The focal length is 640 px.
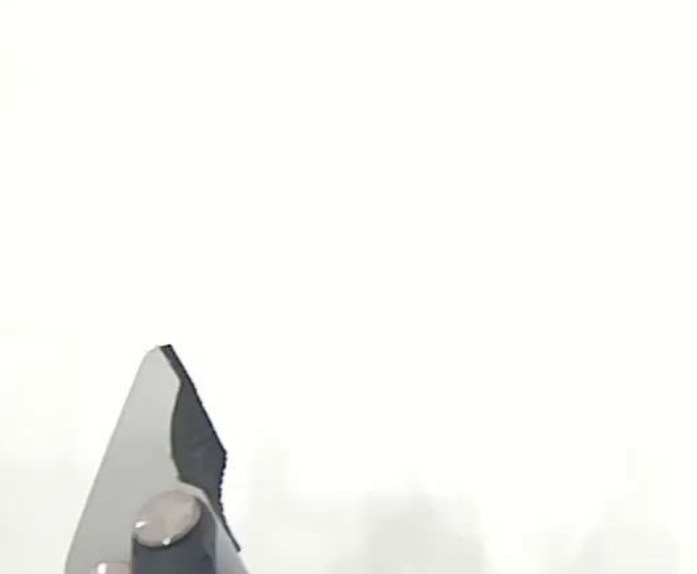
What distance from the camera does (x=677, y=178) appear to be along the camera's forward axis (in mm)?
236

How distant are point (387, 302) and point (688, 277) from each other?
0.358 ft

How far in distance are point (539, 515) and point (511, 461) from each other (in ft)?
0.057

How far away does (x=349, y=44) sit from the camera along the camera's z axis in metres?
0.294

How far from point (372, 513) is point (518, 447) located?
1.78 inches

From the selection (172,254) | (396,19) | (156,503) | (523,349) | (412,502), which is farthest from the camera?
(396,19)

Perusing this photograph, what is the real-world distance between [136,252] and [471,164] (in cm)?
12.3

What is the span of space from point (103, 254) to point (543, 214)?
6.06 inches

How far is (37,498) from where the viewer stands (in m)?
0.199

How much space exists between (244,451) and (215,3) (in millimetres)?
216

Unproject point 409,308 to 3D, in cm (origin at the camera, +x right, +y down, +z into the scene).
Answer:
(2.0, 0.9, 21.8)

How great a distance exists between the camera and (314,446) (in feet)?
0.644

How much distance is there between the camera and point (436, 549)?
6.92 inches

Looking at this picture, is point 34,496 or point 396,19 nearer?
point 34,496

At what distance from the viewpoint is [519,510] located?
0.178 m

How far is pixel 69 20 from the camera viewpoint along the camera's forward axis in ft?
1.031

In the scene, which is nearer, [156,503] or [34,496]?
[156,503]

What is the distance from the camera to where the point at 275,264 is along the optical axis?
0.764ft

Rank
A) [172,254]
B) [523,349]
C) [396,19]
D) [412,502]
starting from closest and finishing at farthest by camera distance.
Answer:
[412,502] < [523,349] < [172,254] < [396,19]

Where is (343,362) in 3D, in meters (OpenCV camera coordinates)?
(-0.002, 0.026, 0.210)

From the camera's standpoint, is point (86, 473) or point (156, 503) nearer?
point (156, 503)

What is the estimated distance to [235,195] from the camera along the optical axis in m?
0.252

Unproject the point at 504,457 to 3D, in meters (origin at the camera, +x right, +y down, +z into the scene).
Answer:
(0.045, 0.053, 0.186)
